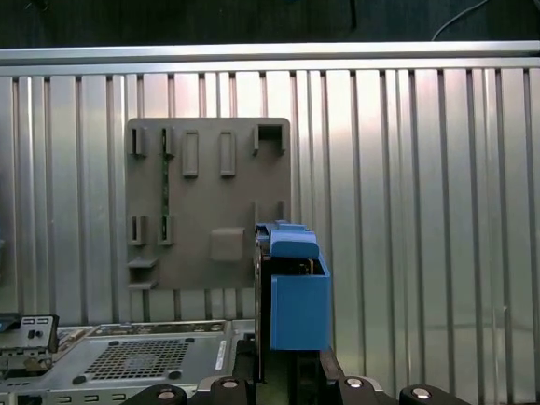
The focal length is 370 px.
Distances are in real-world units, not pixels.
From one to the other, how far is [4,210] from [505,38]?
1.632 m

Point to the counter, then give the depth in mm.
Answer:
(411, 207), 488 mm

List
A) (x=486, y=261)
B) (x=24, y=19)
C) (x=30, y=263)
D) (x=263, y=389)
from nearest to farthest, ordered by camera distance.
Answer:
1. (x=263, y=389)
2. (x=30, y=263)
3. (x=486, y=261)
4. (x=24, y=19)

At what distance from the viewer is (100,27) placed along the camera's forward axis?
1.276 metres

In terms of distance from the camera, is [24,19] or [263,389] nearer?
[263,389]

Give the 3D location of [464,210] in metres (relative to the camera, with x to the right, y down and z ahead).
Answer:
(0.259, 0.011, 0.492)

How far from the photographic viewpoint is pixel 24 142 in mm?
457

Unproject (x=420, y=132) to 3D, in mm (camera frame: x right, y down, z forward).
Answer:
(199, -93, 490)

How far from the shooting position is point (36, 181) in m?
0.459

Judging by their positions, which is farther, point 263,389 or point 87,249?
point 87,249

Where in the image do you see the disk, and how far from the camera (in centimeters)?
(295, 300), 11.7 centimeters

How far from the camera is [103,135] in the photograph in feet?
1.521

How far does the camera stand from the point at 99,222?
463mm

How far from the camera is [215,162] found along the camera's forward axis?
0.462 metres

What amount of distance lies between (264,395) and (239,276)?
34.5 cm

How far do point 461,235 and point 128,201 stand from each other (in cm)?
43.5

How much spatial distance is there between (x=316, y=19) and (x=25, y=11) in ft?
3.372

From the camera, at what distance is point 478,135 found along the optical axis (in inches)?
19.46

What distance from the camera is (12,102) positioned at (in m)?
0.457
